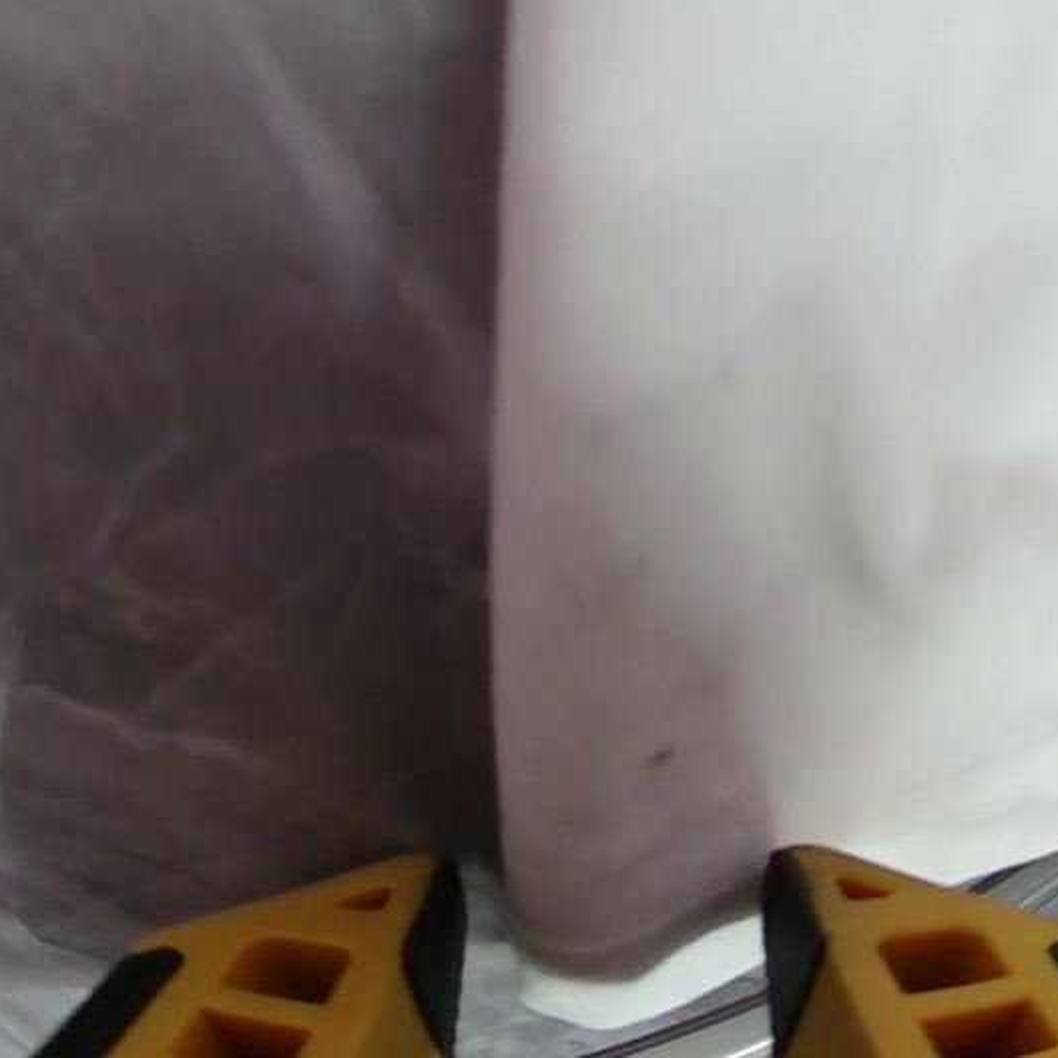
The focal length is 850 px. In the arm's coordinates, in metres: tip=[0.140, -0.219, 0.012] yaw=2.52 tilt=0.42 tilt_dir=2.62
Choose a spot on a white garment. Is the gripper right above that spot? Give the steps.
White garment: at (964, 191)
Where the gripper would land: (635, 879)
Gap right in the picture ≈ 0.036 m
Gap up in the picture ≈ 0.075 m
Picture right, in the arm's axes = (cos(yaw), sin(yaw)) = (cos(2.52), sin(2.52)) = (-0.813, 0.582)
Picture up, in the arm's axes = (-sin(yaw), cos(yaw)) = (-0.582, -0.813)
Move = gap right × picture right + gap up × picture up = 0.036 × (-0.813, 0.582) + 0.075 × (-0.582, -0.813) = (-0.073, -0.040) m
Goal = tip + move = (0.140, -0.219) + (-0.073, -0.040) = (0.067, -0.259) m
Length of the move = √((-0.073)² + (-0.040)²) = 0.083 m
Lined up (within 0.02 m)? 0.083 ≥ 0.02, so no
